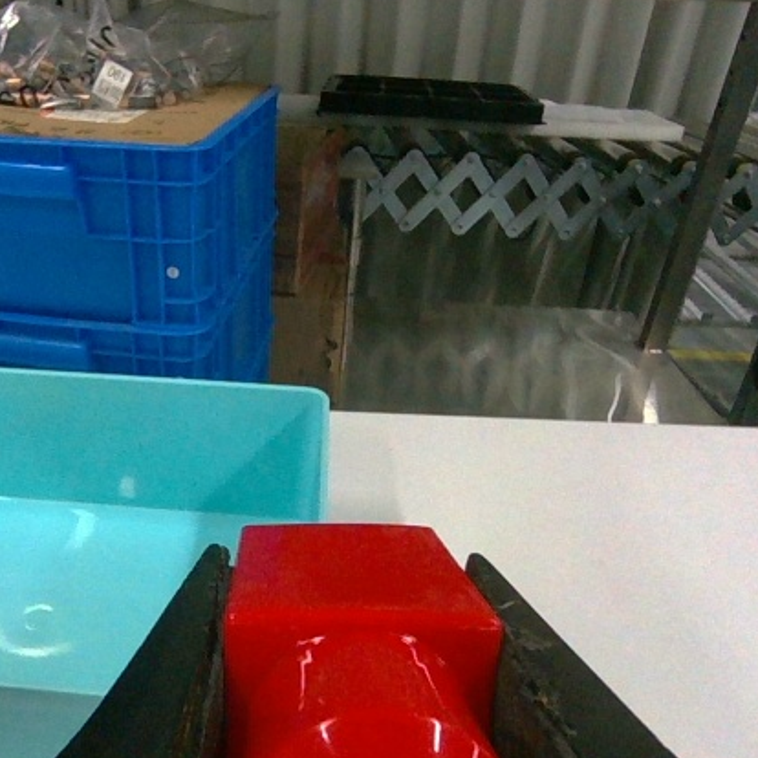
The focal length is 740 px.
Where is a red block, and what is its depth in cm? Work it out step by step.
Pixel: (363, 647)
Opposite edges: (227, 686), (492, 680)
Apparent size = √((492 - 227)² + (686 - 680)²) = 265 px
Physical size ≈ 2.8 cm
Depth = focal length · physical size / apparent size = 740 · 2.8 / 265 = 7.8 cm
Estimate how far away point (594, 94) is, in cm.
194.2
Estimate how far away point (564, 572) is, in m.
0.482
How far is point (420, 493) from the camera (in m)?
0.542
